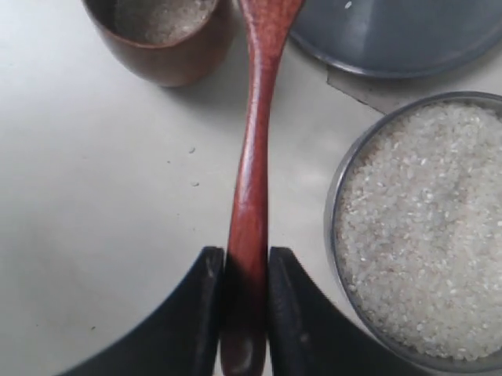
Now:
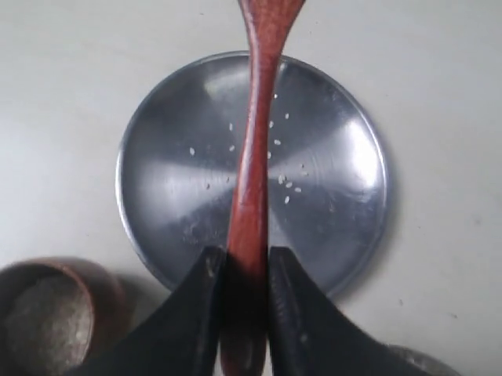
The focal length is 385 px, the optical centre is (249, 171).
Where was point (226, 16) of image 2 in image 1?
out of view
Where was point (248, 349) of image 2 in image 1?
moved
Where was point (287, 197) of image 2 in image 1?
out of view
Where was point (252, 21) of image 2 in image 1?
moved
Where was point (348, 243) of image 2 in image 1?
[475, 31]
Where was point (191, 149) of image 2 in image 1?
out of view
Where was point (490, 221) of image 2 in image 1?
out of view
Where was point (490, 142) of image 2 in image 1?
out of view
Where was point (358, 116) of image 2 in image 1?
out of view
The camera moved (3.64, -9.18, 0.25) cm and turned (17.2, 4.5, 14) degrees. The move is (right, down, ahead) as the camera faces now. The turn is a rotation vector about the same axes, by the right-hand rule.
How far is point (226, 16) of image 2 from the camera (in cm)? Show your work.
Same point in image 1: out of view, so can't triangulate
Estimated depth ≈ 34.5 cm
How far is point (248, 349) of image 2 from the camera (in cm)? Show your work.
Same point in image 1: it moved, so can't triangulate
Estimated depth ≈ 10.1 cm
